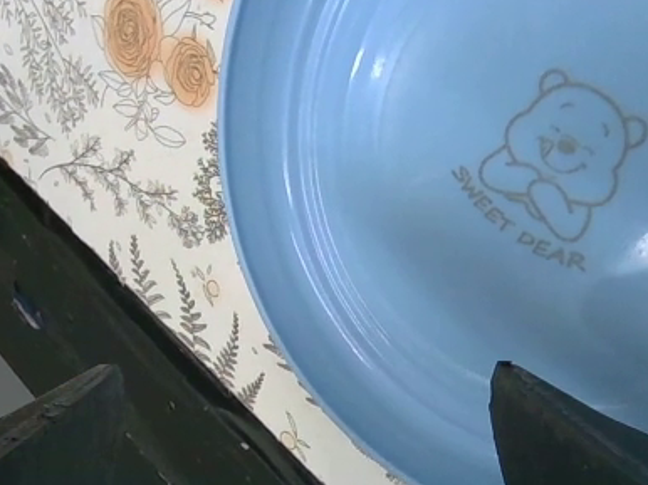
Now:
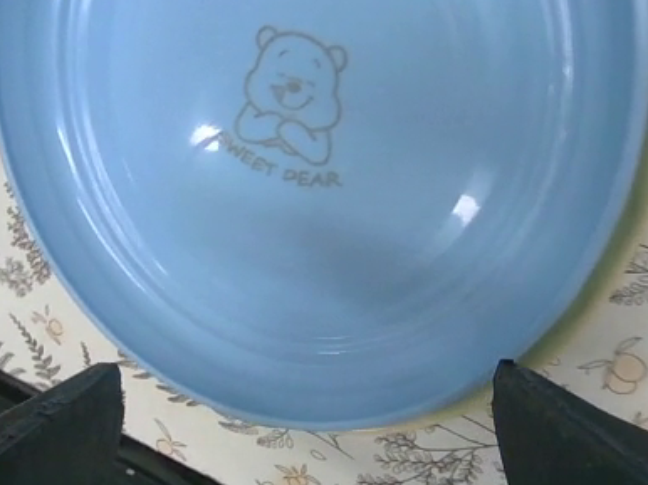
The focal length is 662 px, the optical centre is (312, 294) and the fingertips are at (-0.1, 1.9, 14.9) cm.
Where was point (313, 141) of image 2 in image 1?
[567, 213]
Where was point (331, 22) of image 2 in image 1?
[642, 90]
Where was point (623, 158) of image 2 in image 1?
out of view
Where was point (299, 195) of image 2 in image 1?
[528, 262]
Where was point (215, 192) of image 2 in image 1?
[432, 226]
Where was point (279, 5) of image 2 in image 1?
[581, 55]
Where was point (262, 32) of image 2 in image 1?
[549, 75]
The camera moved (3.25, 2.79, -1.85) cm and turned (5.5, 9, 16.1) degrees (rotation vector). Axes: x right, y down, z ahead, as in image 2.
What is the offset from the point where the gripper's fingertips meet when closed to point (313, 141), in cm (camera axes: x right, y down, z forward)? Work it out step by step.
Match in image 1: (567, 213)
Lens distortion: small
Without the rotation = (567, 213) rotated by (-5.5, -9, -16.1) degrees = (431, 229)
Shift in x = 431 - 313 = 118 px
Pixels from centre = 431 - 312 = 119 px
Depth = (focal length * move right - pixels from centre * move ahead) / shift = (662 * 3.25 - 119 * (-1.85)) / 118 = (2151.5 - (-220.15)) / 118 = 2371.65 / 118 = 20.1 cm
Right of the camera = (x - centre x) * depth / focal length = (313 - 312) * 20.1 / 662 = 0.0 cm
Down from the camera = (y - centre y) * depth / focal length = (141 - 294) * 20.1 / 662 = -4.6 cm
Offset = (right, down, depth) - fingertips = (0.0, -4.6, 20.1) - (-0.1, 1.9, 14.9) = (0.1, -6.5, 5.2) cm
If I closed now, would that point be between the fingertips? no
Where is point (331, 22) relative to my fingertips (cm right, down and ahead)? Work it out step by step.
Match in image 1: (642, 90)
Lens distortion: small
Without the rotation = (642, 90) rotated by (-5.5, -9, -16.1) degrees = (461, 104)
Shift in x = 461 - 331 = 130 px
Pixels from centre = 461 - 312 = 149 px
Depth = (focal length * move right - pixels from centre * move ahead) / shift = (662 * 3.25 - 149 * (-1.85)) / 130 = (2151.5 - (-275.65)) / 130 = 2427.15 / 130 = 18.7 cm
Right of the camera = (x - centre x) * depth / focal length = (331 - 312) * 18.7 / 662 = 0.5 cm
Down from the camera = (y - centre y) * depth / focal length = (22 - 294) * 18.7 / 662 = -7.7 cm
Offset = (right, down, depth) - fingertips = (0.5, -7.7, 18.7) - (-0.1, 1.9, 14.9) = (0.6, -9.6, 3.8) cm
If I closed now, would that point be between the fingertips? no
